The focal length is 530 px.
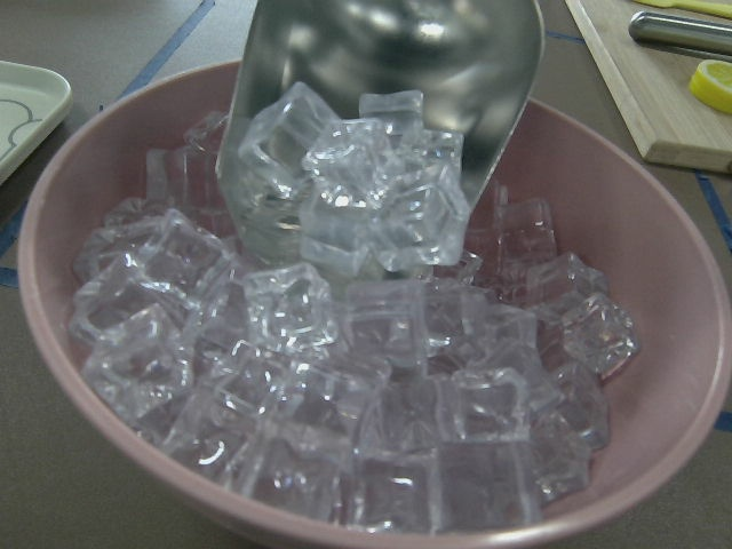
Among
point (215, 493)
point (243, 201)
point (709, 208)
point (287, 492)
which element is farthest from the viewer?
point (709, 208)

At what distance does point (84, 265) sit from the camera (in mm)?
156

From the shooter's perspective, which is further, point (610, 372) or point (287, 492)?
point (610, 372)

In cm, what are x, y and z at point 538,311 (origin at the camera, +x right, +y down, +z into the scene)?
(6.5, 1.3, 20.0)

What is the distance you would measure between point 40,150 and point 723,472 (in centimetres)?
37.7

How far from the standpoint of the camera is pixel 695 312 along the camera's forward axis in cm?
16.3

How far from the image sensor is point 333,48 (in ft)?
0.649

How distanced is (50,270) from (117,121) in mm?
58

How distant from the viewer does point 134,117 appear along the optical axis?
0.180 m

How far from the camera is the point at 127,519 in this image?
0.181 metres

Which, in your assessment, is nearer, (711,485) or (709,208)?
(711,485)

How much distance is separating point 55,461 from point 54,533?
0.084 ft

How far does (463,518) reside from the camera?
0.131 metres

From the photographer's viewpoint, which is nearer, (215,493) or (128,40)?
(215,493)

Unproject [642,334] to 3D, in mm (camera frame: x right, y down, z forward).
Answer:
(94, 19, 180)

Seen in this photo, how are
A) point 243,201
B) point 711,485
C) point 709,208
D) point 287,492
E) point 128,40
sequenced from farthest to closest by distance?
point 128,40 → point 709,208 → point 711,485 → point 243,201 → point 287,492

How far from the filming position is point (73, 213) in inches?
6.20

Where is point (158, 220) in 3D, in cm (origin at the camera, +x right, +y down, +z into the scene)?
(-6.7, -1.8, 17.0)

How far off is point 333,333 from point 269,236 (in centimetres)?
4.4

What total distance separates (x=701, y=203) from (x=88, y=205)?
14.34 inches

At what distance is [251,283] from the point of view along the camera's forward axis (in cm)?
16.4

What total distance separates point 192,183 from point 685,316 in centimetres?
17.2

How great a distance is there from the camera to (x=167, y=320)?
15.0 centimetres
